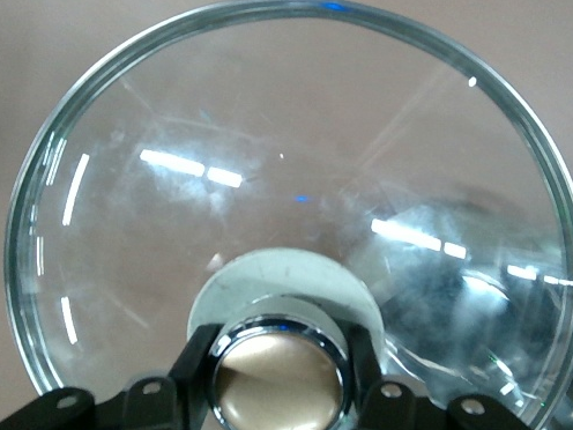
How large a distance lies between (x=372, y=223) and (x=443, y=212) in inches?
1.63

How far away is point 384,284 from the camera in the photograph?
0.253 meters

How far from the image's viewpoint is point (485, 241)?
228 mm

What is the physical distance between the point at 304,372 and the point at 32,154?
13.8 centimetres

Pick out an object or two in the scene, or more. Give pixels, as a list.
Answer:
- lid (284, 168)

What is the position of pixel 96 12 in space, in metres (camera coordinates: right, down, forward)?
(-0.180, -0.193, 0.426)

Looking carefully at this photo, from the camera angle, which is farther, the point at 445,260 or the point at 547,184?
the point at 445,260

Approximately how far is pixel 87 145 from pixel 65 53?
0.305 metres

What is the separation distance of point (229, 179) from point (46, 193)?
8.7cm

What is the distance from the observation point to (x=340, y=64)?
0.372 metres

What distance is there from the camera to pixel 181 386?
0.125 m

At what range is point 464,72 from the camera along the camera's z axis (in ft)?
0.541

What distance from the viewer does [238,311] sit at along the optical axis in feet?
0.459

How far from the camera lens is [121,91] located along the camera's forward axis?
19.5 centimetres

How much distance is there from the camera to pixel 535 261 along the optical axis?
0.635 feet

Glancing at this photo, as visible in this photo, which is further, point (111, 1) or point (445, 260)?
point (111, 1)

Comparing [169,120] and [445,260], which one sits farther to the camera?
[445,260]

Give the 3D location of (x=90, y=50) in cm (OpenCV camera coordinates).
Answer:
(-18.9, -16.0, 43.5)
